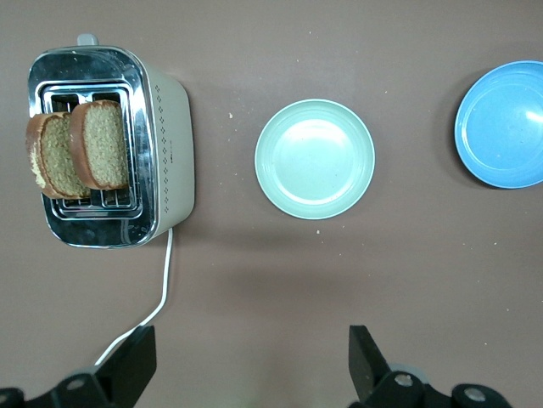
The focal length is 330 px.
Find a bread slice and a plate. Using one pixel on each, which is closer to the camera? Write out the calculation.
Bread slice: at (47, 135), depth ~ 37.1 cm
Plate: at (316, 153), depth ~ 56.3 cm
Compare the depths: 37.1 < 56.3
Closer to the camera: bread slice
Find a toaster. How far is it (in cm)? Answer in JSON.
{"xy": [69, 76], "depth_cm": 39.0}
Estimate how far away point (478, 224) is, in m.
0.572
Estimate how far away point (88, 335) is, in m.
0.650
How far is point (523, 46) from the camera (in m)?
0.523
